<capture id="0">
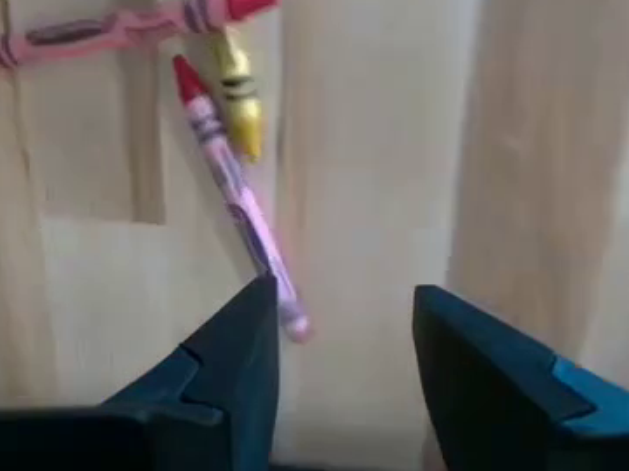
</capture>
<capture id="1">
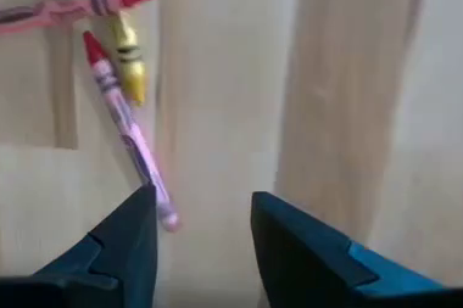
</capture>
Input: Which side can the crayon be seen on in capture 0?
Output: Left
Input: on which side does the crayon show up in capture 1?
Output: Left
